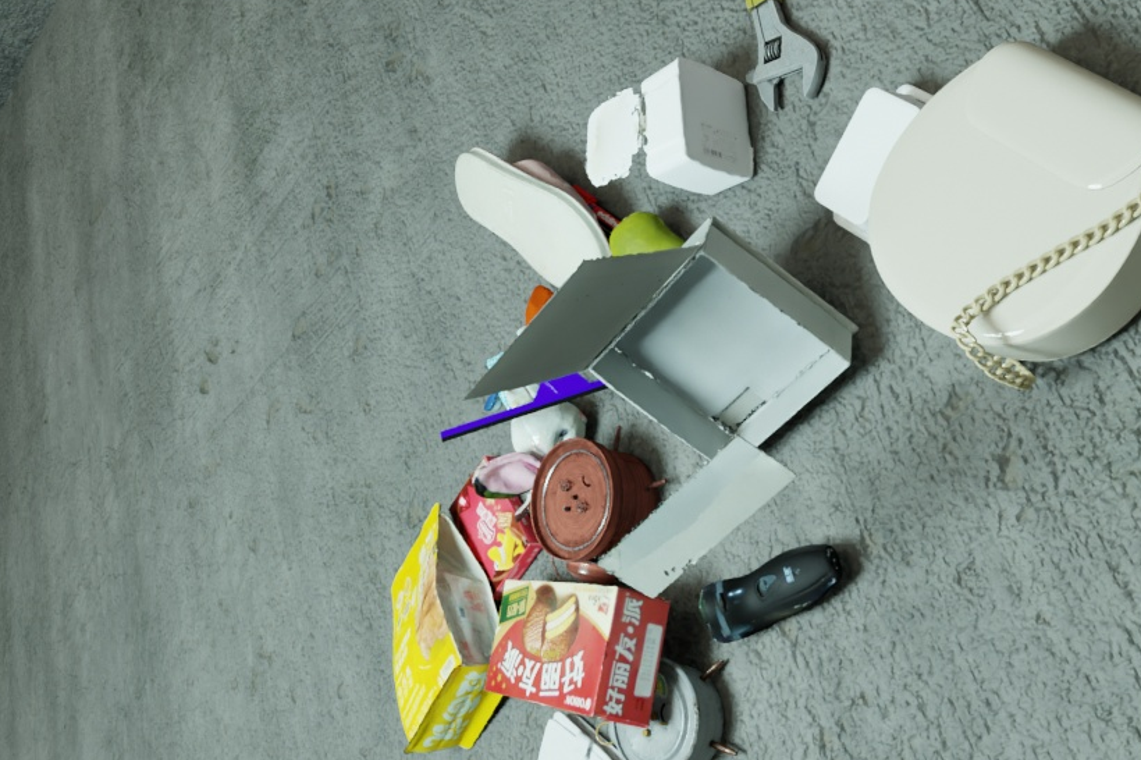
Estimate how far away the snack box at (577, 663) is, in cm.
118.9
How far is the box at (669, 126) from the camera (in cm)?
121.2
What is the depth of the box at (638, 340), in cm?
100.8
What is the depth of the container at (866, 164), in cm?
104.6
